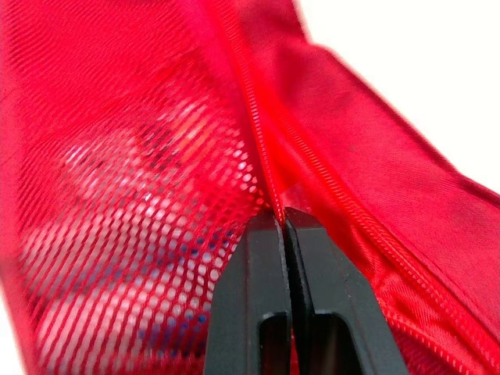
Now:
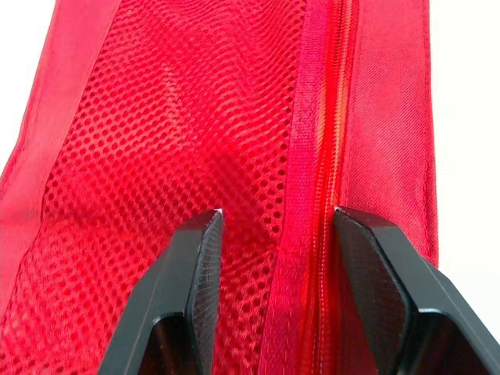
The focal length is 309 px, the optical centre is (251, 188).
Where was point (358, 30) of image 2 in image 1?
out of view
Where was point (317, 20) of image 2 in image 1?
out of view
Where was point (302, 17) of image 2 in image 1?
out of view
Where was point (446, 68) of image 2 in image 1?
out of view
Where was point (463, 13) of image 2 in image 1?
out of view
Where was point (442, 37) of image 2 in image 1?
out of view
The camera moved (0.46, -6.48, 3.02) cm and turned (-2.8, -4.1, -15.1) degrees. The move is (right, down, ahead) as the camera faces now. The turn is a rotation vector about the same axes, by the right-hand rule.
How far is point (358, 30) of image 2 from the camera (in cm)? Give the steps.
In image 1: out of view, so can't triangulate
Estimated depth ≈ 11.2 cm
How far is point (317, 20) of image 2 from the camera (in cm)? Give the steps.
In image 1: out of view, so can't triangulate
Estimated depth ≈ 11.6 cm
